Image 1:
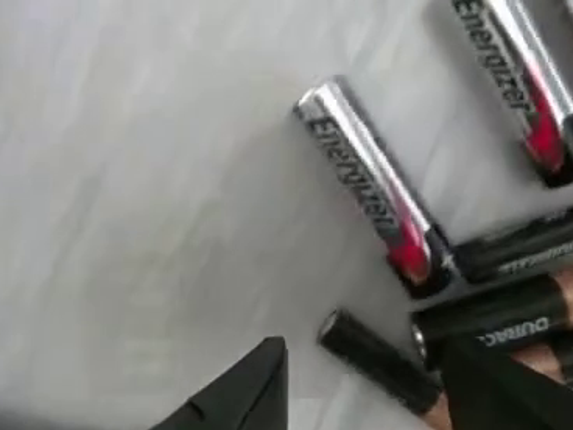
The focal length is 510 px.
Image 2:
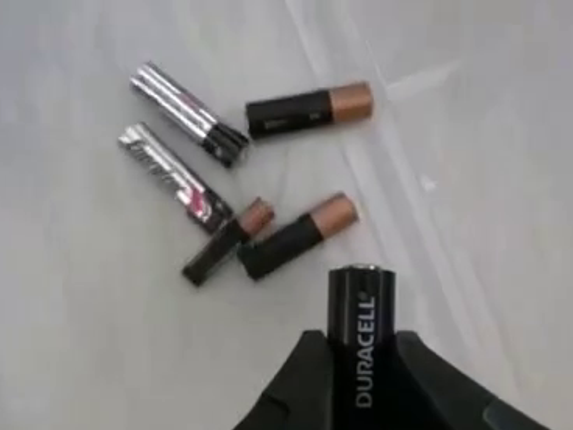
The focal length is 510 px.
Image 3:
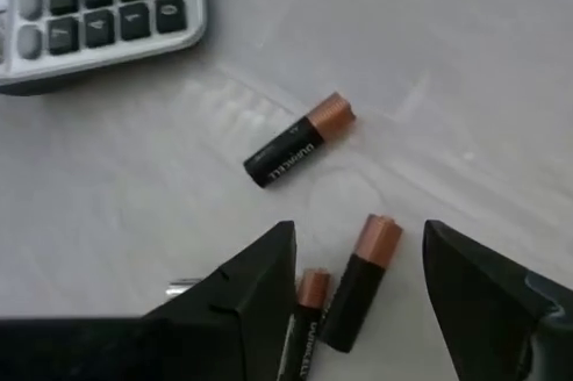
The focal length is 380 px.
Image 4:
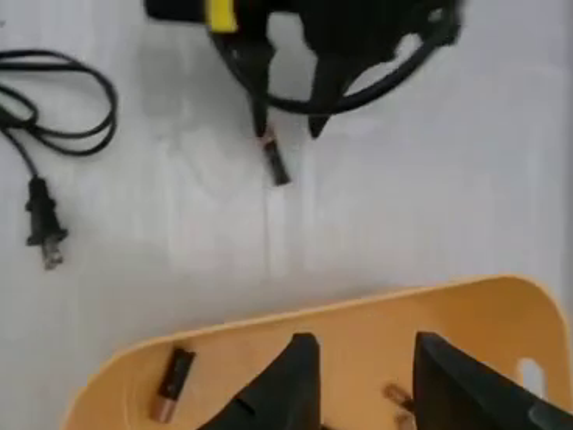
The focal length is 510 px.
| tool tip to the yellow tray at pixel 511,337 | 10.1 in |
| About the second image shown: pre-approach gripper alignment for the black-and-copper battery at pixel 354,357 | 0.2 in left; 0.4 in up |
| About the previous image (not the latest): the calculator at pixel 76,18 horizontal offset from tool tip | 5.3 in left |
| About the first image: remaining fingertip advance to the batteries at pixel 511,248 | 0.5 in |
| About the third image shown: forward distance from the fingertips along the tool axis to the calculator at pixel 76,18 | 4.0 in |
